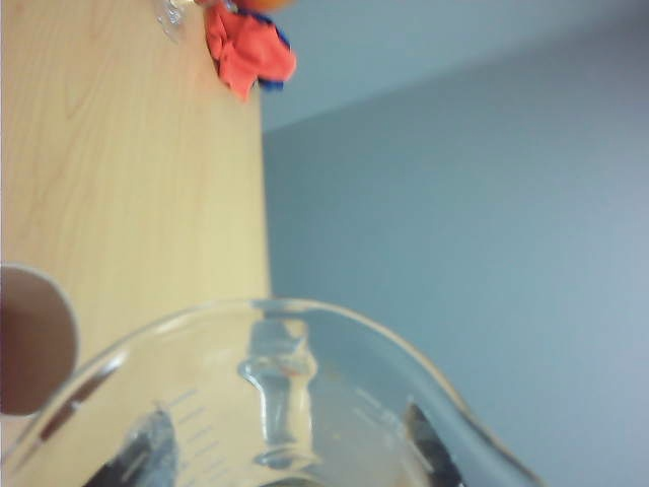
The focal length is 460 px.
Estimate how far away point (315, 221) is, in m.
2.147
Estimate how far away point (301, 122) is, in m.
2.500
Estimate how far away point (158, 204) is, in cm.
51.8
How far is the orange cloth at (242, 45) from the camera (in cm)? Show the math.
Real size ≈ 11.6 cm
Opposite edges: (215, 59), (276, 29)
Apparent size = √((276 - 215)² + (59 - 29)²) = 68 px
Depth = focal length × real size / apparent size = 460 × 11.6 / 68 = 78.5 cm
